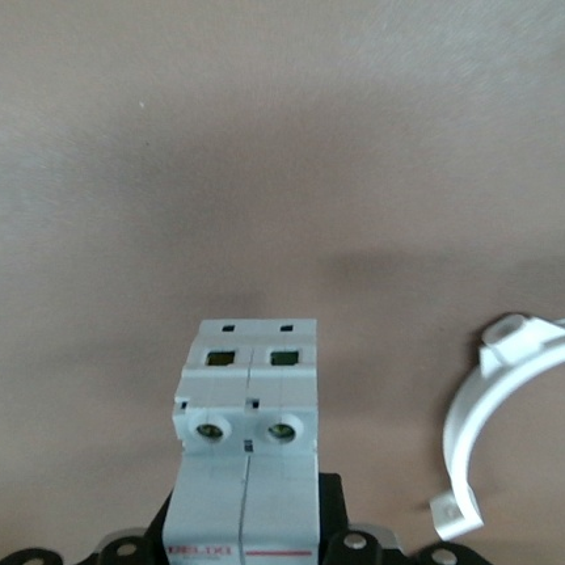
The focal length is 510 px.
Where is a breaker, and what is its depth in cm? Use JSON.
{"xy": [241, 525], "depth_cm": 12.1}
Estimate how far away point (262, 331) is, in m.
0.163
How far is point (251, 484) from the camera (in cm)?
13.1
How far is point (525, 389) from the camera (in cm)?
22.2
